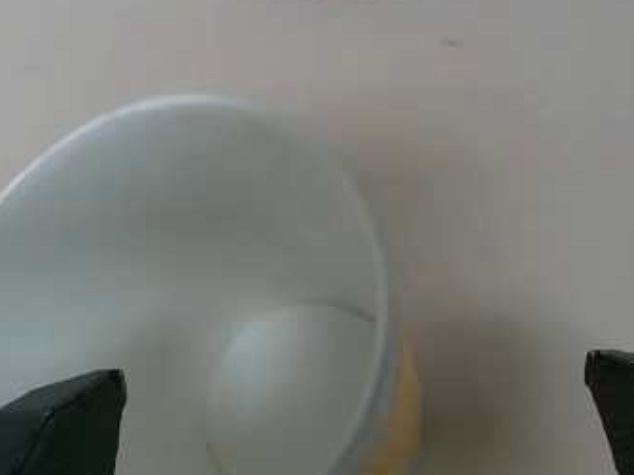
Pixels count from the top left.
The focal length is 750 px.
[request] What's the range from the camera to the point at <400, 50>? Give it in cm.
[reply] Estimated at 19.8 cm.
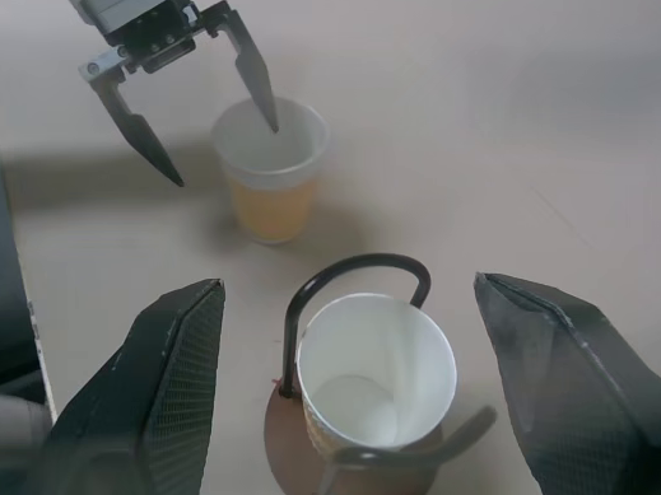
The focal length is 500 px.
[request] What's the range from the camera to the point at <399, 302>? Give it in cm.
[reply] Estimated at 23.8 cm.
